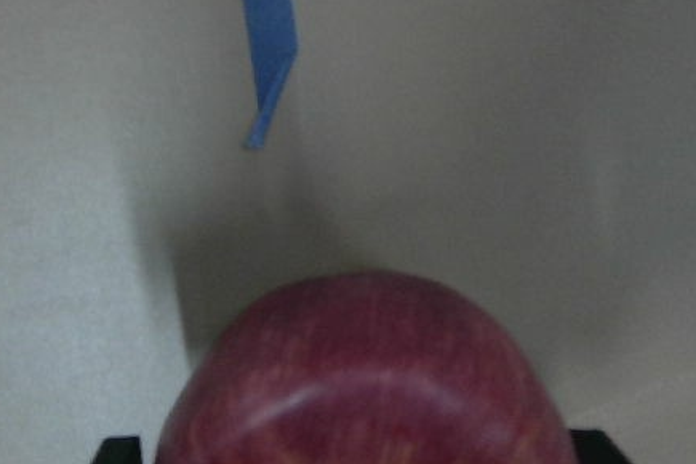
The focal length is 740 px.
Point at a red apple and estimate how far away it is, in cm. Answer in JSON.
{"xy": [365, 424], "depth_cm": 11.5}
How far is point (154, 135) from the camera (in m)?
0.15
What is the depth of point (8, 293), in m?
0.16
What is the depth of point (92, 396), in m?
0.17
